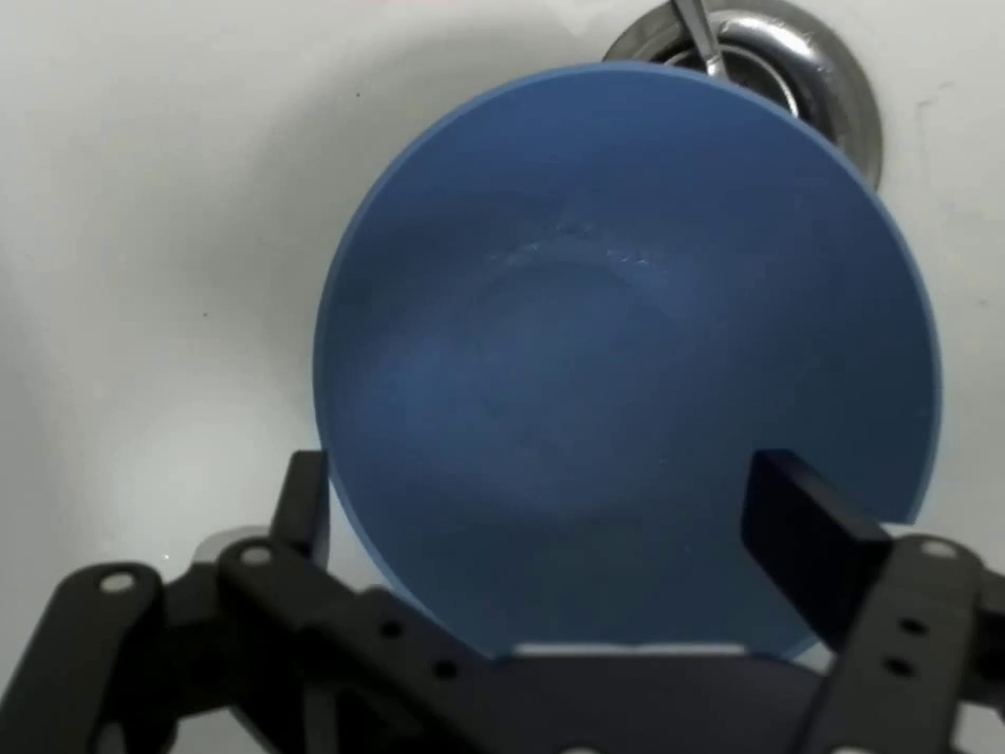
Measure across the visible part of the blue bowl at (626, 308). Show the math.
Physical size: about 16.5 cm
Opposite edges: (315, 357), (935, 359)
Size in the image = sqrt((935 - 315)^2 + (359 - 357)^2) = 620 px
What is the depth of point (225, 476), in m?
0.263
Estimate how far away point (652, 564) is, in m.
0.256
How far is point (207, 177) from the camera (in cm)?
26.5
